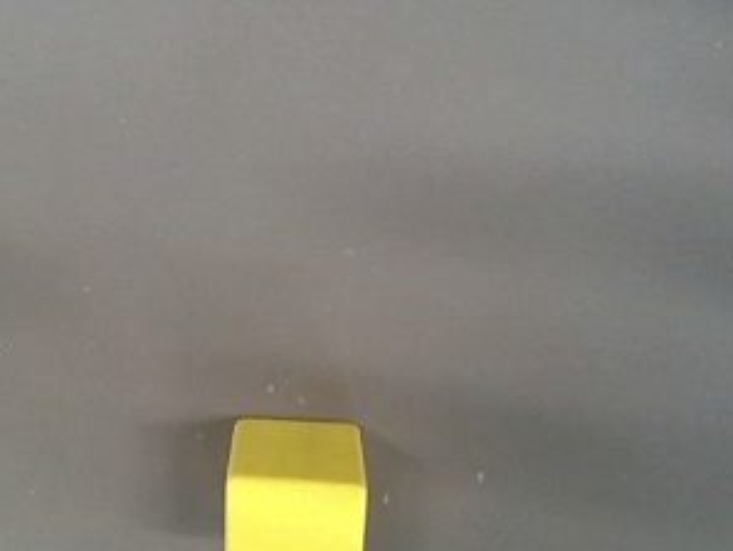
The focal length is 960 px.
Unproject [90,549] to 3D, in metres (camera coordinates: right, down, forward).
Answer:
(-0.117, 0.115, 0.394)

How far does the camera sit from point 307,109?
0.344 metres

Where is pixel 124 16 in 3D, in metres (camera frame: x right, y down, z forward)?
(-0.086, -0.093, 0.329)

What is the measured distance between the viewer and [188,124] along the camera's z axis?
34.3 cm

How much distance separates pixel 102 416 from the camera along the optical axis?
1.234 feet

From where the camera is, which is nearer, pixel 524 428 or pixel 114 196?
pixel 114 196

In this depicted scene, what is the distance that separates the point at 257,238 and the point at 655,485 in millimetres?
186

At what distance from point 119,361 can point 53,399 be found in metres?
0.032

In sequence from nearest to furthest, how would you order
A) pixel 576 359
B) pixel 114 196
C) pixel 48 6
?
pixel 48 6 → pixel 114 196 → pixel 576 359

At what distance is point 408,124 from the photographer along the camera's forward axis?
34.8 centimetres

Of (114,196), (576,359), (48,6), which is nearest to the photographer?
(48,6)

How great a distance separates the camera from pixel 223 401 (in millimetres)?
377

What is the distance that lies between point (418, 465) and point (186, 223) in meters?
0.135

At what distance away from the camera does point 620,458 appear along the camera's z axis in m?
0.395

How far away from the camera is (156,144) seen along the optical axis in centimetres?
34.4

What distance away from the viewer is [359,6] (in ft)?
1.098

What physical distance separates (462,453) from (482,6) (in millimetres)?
172

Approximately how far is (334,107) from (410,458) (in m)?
0.144

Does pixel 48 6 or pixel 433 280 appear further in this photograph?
pixel 433 280

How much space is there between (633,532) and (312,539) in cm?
14.2

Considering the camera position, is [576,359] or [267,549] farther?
[576,359]

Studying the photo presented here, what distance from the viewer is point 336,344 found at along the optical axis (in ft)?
1.224

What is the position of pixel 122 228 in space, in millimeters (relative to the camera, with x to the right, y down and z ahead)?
(-93, -18, 353)
